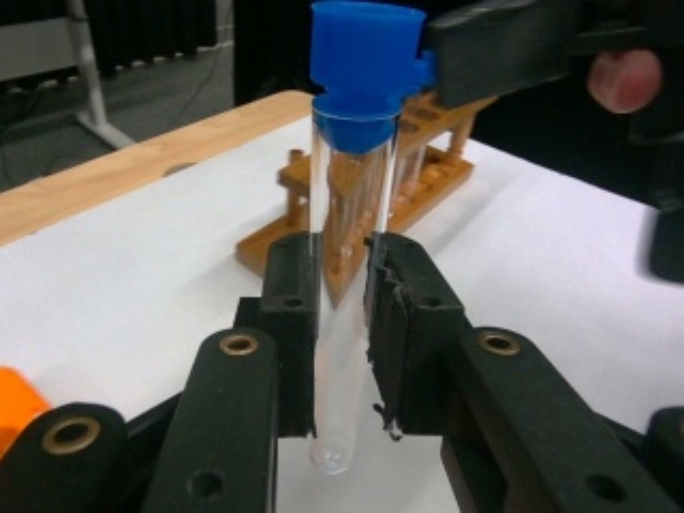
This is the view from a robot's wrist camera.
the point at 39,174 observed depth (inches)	55.2
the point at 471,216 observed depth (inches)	15.8
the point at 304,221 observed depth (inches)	13.0
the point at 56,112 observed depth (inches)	67.8
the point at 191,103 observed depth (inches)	77.1
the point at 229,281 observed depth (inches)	11.8
